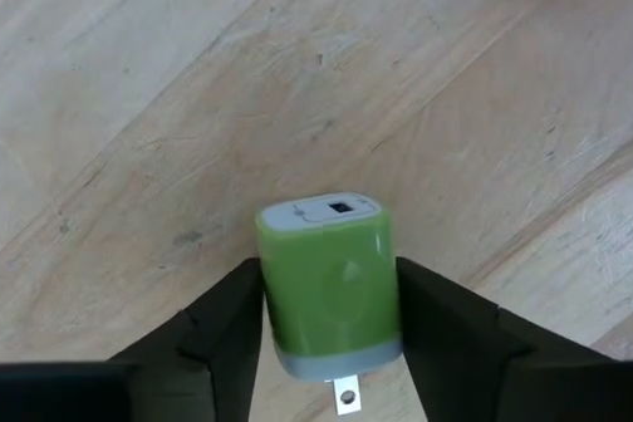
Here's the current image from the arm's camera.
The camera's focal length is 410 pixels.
the small green charger block long side:
0.041 m
nearer the camera, the small green charger block or the metal prong:
the small green charger block
the small green charger block_width:
0.028 m
